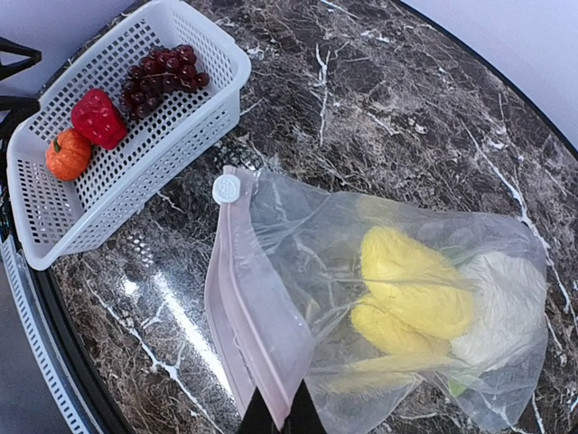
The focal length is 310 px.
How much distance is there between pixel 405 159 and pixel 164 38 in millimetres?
392

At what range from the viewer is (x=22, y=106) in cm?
22.8

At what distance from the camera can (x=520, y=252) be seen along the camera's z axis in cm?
27.6

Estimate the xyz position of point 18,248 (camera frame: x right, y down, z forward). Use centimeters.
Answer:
(-47.6, 5.5, 42.0)

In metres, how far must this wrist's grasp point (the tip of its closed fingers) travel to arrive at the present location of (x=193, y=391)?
0.29

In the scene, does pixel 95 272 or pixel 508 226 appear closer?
pixel 508 226

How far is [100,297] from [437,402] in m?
0.44

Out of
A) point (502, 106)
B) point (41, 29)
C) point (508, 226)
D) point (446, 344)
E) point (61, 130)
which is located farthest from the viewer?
point (41, 29)

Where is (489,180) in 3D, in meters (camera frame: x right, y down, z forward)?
(0.250, -0.045, 0.312)

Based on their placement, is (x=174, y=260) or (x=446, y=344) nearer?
(x=446, y=344)

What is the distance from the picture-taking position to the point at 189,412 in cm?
30.9

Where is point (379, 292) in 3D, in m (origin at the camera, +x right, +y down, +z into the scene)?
(0.084, 0.063, 0.249)

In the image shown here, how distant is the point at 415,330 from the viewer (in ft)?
0.80

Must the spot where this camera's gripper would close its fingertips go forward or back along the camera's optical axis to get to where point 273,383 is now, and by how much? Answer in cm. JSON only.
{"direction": "back", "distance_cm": 1.7}

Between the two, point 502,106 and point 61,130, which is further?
point 61,130

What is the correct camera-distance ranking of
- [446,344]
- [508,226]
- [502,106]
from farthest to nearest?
1. [502,106]
2. [508,226]
3. [446,344]

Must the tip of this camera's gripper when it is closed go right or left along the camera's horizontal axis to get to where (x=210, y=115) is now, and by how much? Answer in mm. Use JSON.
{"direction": "left", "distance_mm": 74}

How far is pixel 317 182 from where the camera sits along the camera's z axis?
350mm

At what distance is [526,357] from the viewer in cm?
24.8

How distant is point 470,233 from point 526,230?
0.274 feet

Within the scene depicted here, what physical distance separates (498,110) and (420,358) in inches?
12.94

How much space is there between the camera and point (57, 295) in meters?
0.38

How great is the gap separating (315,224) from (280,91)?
18.7 cm

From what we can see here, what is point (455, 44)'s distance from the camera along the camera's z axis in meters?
0.36

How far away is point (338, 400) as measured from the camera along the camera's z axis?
279 millimetres

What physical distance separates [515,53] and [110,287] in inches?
25.63

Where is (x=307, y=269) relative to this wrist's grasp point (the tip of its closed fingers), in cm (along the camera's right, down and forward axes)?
(2.8, 0.3, 23.1)
